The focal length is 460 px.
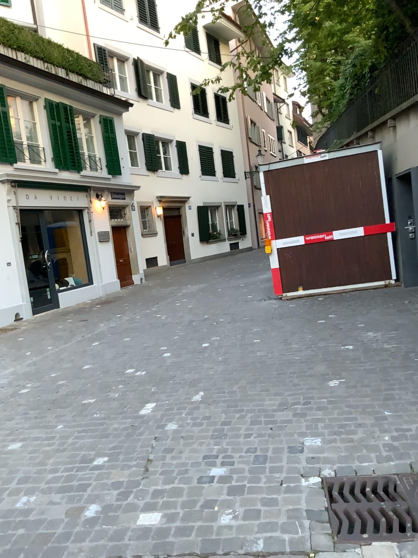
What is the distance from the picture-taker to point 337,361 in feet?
14.1

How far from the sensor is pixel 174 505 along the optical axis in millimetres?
2389

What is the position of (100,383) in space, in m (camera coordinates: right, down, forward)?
(-1.09, 1.12, 4.70)

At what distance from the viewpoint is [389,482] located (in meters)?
2.40

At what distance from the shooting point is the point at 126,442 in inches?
127

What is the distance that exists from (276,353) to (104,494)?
8.92ft

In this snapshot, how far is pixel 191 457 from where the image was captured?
9.41 ft

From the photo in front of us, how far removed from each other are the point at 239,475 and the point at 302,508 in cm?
45

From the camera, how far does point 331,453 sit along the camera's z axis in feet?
8.89

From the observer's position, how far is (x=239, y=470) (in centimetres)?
264

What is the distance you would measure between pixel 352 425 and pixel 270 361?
5.53 feet

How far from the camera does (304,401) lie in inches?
138

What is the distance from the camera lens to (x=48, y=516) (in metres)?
2.46

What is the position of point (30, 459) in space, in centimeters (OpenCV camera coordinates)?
(-120, 127, 314)

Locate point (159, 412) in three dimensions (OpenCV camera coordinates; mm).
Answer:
(-394, 1115, 3721)
